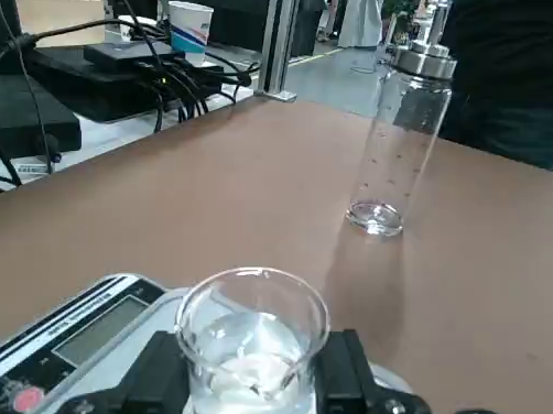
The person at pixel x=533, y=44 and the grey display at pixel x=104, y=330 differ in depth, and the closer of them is the grey display.
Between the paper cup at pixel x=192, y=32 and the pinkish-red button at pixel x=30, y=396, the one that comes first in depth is the pinkish-red button.
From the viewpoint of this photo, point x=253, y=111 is 68.2 cm away.
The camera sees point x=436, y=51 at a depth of 34.0 cm.
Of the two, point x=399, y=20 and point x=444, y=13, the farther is point x=399, y=20.
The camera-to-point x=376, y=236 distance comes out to 40.5 cm.
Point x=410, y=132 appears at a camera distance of 36.2 cm.
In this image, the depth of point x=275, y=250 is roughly 35.9 cm.
